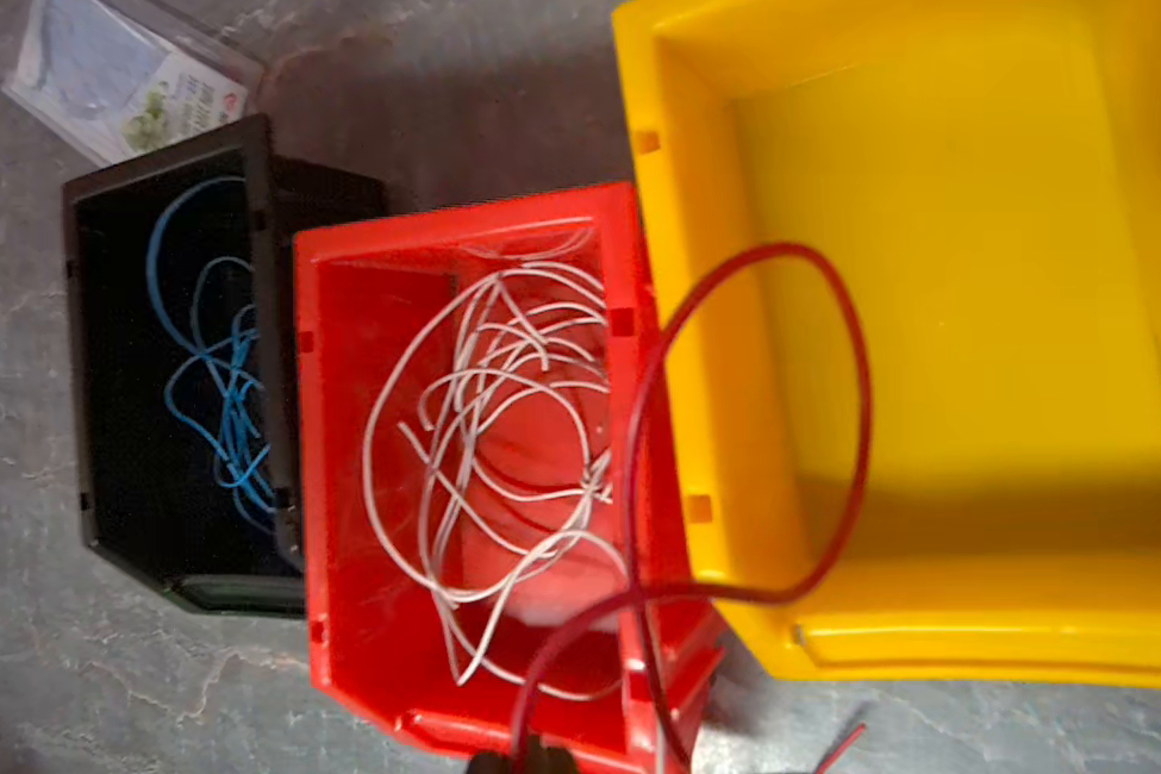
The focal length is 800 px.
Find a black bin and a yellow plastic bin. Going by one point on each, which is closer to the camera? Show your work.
Black bin: at (205, 550), depth ≈ 36.8 cm
Yellow plastic bin: at (950, 89), depth ≈ 23.8 cm
Compare the depths: 23.8 < 36.8
Closer: yellow plastic bin
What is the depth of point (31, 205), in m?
0.484
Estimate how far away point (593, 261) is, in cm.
28.7
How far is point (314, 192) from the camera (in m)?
0.299
